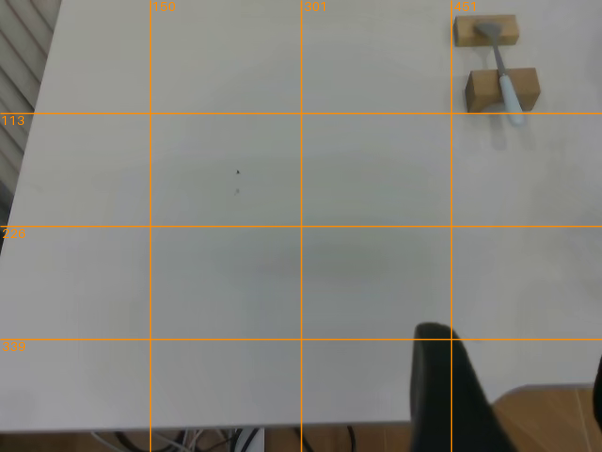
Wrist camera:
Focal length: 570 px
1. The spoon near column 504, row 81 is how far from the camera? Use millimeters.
530 mm
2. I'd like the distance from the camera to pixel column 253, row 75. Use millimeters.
594 mm
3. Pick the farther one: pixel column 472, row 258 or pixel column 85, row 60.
pixel column 85, row 60
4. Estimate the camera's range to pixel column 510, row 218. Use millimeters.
508 mm
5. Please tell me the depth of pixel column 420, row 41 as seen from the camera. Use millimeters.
599 mm
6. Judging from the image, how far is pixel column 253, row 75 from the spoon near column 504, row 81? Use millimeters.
245 mm
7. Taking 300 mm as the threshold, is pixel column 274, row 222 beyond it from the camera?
yep
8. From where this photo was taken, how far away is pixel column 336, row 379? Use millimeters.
460 mm
